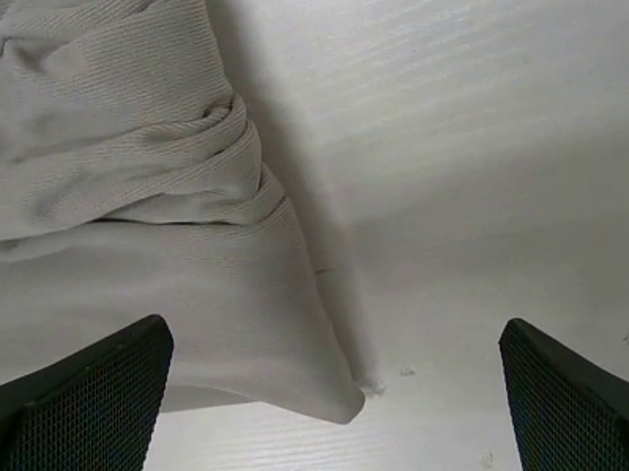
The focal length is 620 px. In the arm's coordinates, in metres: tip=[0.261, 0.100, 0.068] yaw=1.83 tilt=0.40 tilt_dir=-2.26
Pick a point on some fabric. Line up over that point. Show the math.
Fabric: pixel (92, 186)
Where the gripper would land: (385, 215)
Gap right in the picture ≈ -0.086 m
Gap up in the picture ≈ 0.012 m
Picture right, in the arm's axes = (cos(yaw), sin(yaw)) = (cos(1.83), sin(1.83)) = (-0.256, 0.967)
Picture up, in the arm's axes = (-sin(yaw), cos(yaw)) = (-0.967, -0.256)
Move = gap right × picture right + gap up × picture up = -0.086 × (-0.256, 0.967) + 0.012 × (-0.967, -0.256) = (0.010, -0.086) m
Goal = tip + move = (0.261, 0.100) + (0.010, -0.086) = (0.271, 0.014) m
Distance to move = √(0.010² + (-0.086)²) = 0.087 m
Already lined up (within 0.02 m)? 0.087 ≥ 0.02, so no
